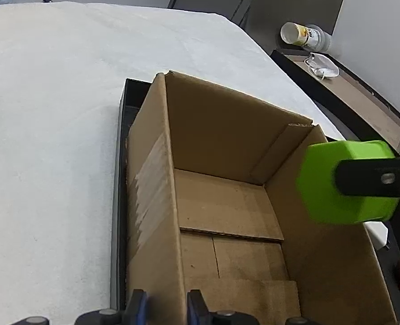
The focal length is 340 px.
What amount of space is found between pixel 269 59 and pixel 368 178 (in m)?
0.565

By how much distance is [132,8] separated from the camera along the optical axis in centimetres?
58.7

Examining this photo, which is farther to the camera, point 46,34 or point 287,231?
point 46,34

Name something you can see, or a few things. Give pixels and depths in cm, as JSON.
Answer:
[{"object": "carton", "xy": [243, 215], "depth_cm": 29.6}]

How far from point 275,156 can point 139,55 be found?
0.883 feet

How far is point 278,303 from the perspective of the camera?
0.243 metres

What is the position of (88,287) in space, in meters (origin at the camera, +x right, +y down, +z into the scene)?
(-0.078, 0.087, 0.212)

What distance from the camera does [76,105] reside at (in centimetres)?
34.2

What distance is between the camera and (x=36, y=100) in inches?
12.78

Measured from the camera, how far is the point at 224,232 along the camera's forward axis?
0.272 meters

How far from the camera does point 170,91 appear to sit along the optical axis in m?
0.250

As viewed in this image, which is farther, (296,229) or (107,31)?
(107,31)

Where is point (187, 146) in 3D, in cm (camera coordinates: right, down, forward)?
(-1.1, -1.4, 29.0)

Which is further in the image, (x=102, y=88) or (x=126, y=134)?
(x=102, y=88)

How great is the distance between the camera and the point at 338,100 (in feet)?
2.149

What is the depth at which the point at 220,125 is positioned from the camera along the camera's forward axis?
0.280 metres

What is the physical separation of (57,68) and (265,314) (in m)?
0.356

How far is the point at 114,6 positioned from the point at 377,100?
81.9 cm
